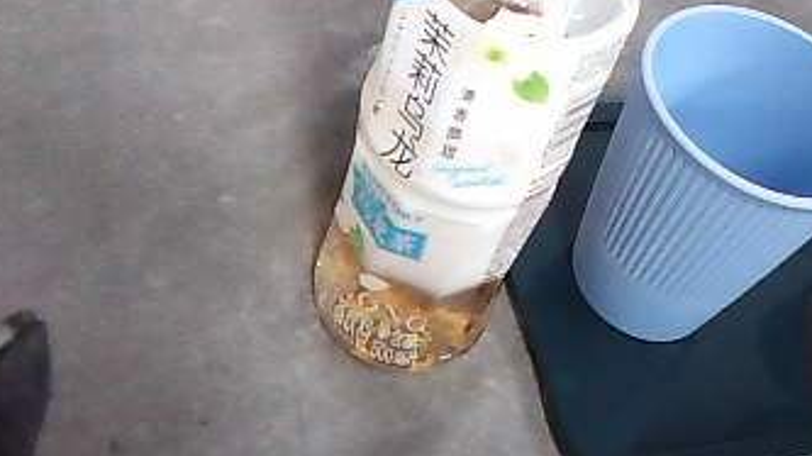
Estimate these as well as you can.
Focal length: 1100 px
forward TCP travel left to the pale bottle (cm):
15
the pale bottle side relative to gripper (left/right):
right
